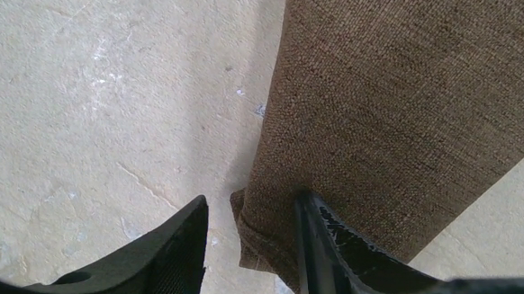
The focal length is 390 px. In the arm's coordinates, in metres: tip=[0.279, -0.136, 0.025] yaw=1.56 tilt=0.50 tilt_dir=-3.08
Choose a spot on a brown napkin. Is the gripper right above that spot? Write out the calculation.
Brown napkin: at (458, 16)
Going straight down, the gripper lands at: (257, 202)
Gap right in the image ≈ 0.057 m
Gap up in the image ≈ 0.070 m
Image right, in the arm's axes = (cos(yaw), sin(yaw)) = (cos(1.56), sin(1.56)) = (0.011, 1.000)
Image up, in the arm's axes = (-sin(yaw), cos(yaw)) = (-1.000, 0.011)
Move = gap right × image right + gap up × image up = 0.057 × (0.011, 1.000) + 0.070 × (-1.000, 0.011) = (-0.069, 0.058) m
New position = tip + move = (0.279, -0.136) + (-0.069, 0.058) = (0.210, -0.078) m
Distance to move = √((-0.069)² + 0.058²) = 0.090 m
Lined up (within 0.02 m)? 0.090 ≥ 0.02, so no
